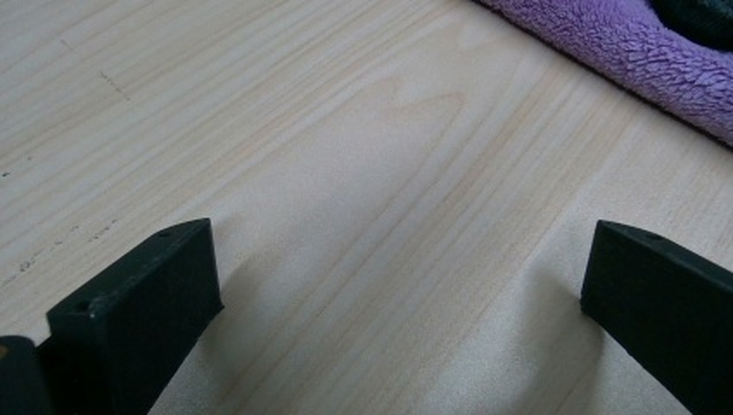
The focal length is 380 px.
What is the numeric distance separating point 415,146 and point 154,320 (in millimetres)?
86

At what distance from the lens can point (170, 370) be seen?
0.07 m

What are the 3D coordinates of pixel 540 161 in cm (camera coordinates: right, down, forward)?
(5.5, -1.5, 11.8)

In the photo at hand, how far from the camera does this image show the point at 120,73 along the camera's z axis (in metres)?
0.14

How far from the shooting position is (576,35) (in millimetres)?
130

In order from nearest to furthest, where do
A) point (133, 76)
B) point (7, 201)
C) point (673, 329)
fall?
point (673, 329), point (7, 201), point (133, 76)

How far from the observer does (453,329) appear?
0.10m

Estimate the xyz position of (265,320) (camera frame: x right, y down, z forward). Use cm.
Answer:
(-2.6, 2.9, 9.6)

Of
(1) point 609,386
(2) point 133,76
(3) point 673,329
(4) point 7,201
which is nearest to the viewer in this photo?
(3) point 673,329

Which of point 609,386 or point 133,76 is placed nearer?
point 609,386

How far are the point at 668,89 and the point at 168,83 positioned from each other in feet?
0.55

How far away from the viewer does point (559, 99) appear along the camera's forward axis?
0.424 ft

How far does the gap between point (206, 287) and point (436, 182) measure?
7.0 centimetres

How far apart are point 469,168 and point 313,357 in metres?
0.07

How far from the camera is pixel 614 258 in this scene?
75mm

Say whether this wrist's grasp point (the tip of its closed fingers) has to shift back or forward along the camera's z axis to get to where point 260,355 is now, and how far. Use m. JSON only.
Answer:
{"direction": "back", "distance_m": 0.021}

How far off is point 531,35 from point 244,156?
0.12 metres

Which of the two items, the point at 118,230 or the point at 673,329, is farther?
the point at 118,230

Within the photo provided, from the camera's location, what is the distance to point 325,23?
14.6cm

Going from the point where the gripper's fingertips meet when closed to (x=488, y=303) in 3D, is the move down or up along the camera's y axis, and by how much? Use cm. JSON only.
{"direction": "down", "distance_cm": 1.8}

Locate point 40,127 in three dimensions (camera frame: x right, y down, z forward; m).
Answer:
(-0.108, -0.027, 0.124)

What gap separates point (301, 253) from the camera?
4.12 inches

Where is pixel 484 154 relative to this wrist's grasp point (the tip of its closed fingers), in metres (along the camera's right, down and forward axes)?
(0.028, -0.024, 0.006)

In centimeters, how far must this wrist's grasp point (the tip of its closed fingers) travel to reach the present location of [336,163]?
2.9

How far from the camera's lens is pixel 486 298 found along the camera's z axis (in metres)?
0.10

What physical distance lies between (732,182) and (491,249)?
0.08 meters
